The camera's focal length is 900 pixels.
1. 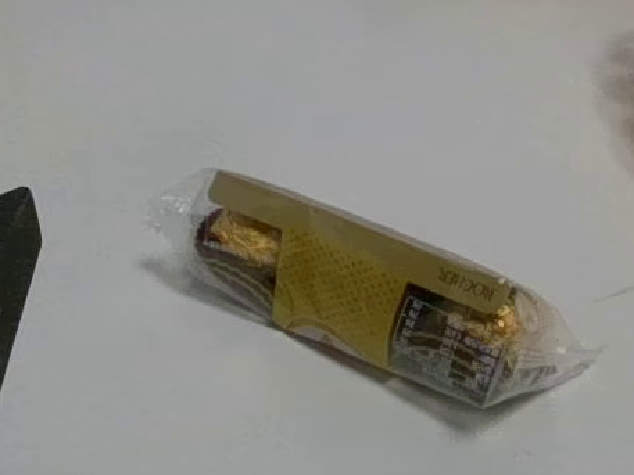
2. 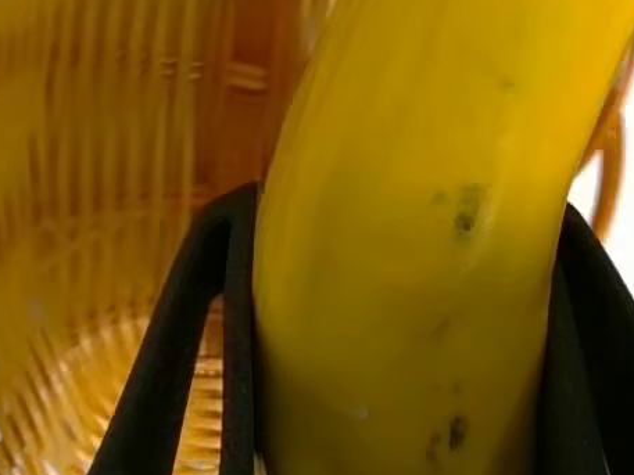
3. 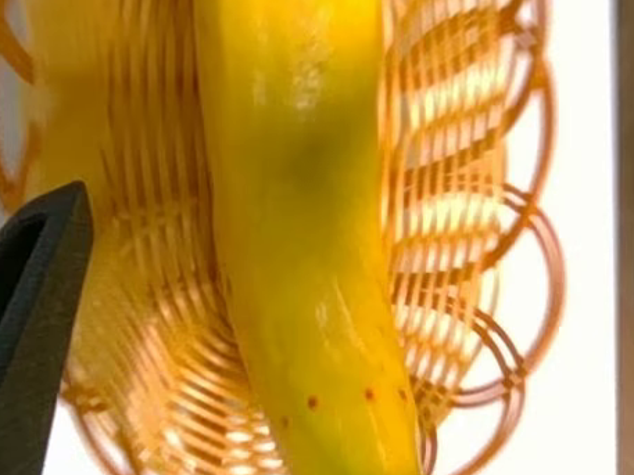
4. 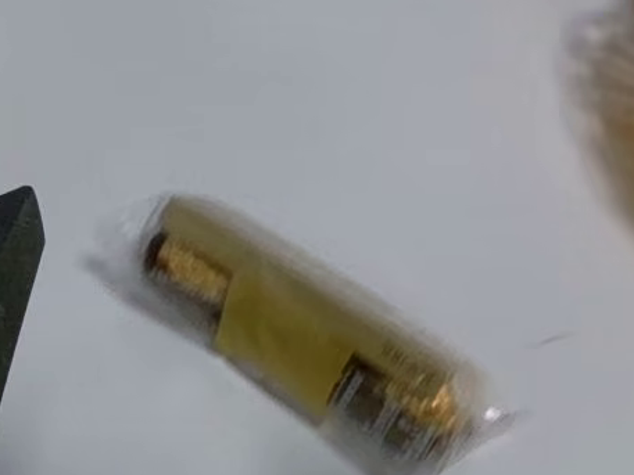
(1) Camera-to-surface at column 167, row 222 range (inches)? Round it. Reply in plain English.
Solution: The depth of the surface at column 167, row 222 is 11 in.
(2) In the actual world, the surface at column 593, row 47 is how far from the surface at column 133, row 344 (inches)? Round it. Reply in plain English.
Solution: As the crow flies, the surface at column 593, row 47 to the surface at column 133, row 344 is 10 in.
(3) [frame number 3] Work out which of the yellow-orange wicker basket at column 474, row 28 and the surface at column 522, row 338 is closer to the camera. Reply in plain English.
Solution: In the comparison between the yellow-orange wicker basket at column 474, row 28 and the surface at column 522, row 338, the closer to the camera is the yellow-orange wicker basket at column 474, row 28.
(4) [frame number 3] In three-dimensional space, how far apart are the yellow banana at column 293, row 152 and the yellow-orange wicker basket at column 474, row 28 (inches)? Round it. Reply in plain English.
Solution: The distance from the yellow banana at column 293, row 152 to the yellow-orange wicker basket at column 474, row 28 is 2 in.
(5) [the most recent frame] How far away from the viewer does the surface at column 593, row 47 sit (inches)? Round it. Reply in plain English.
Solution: Along the camera's viewing axis, the surface at column 593, row 47 is 16 in out.
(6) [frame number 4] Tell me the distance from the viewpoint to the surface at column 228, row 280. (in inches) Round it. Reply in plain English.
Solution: Seen from the camera, the surface at column 228, row 280 lies at a depth of 10 in.
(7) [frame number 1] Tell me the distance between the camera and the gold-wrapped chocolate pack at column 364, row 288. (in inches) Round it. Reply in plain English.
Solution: The distance from the camera to the gold-wrapped chocolate pack at column 364, row 288 is 10 in.
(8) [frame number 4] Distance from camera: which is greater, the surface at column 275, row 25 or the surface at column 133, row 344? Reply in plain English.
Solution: Between the surface at column 275, row 25 and the surface at column 133, row 344, the more distant from the lens is the surface at column 275, row 25.
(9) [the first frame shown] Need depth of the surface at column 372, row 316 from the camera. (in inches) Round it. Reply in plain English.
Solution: The surface at column 372, row 316 has a depth from the camera of 10 in.
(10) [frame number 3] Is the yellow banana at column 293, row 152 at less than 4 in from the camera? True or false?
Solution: false
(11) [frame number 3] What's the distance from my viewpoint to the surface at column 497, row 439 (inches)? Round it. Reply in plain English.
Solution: The surface at column 497, row 439 appears at a camera distance of 11 in.
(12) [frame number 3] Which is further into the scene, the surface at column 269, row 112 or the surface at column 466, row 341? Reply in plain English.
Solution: Of the surface at column 269, row 112 and the surface at column 466, row 341, the camera is farther from the surface at column 466, row 341.
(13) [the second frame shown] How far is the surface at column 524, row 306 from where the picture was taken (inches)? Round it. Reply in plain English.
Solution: Looking through the camera, the surface at column 524, row 306 is about 3 in away.
